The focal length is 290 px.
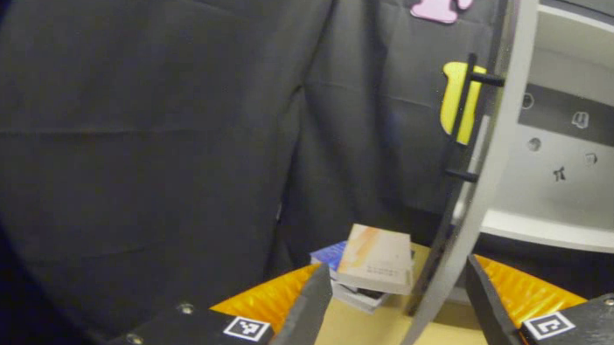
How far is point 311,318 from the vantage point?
0.122 meters

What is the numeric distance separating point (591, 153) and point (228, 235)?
112.7 cm

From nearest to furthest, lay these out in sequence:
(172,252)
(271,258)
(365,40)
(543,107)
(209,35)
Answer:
1. (543,107)
2. (209,35)
3. (172,252)
4. (365,40)
5. (271,258)

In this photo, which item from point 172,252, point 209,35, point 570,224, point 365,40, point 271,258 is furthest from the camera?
point 271,258

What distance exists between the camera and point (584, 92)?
413 mm

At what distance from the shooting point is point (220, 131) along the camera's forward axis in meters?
0.792

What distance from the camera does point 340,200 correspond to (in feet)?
3.485

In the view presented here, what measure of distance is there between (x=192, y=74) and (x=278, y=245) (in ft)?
2.743

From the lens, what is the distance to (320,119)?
3.326ft

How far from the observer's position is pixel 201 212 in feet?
2.668

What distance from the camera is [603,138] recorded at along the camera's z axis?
0.407 m

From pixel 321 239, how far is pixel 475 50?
1014mm

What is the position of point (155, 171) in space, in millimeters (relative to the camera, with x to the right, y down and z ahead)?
(-412, 18, 673)

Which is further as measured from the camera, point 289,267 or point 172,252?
point 289,267

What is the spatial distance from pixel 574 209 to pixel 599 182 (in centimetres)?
11.5

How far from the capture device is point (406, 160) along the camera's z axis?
0.924m

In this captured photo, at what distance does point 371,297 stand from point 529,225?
1.355 feet

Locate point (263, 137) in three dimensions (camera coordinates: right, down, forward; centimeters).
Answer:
(-14.7, -12.6, 92.1)

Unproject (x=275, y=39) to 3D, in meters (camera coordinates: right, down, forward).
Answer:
(-0.126, -0.475, 0.816)

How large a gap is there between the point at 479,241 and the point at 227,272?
832mm

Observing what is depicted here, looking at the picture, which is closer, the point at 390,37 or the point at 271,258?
the point at 390,37

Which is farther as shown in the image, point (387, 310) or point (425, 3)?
point (425, 3)

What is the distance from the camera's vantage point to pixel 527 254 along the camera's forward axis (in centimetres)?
57.4
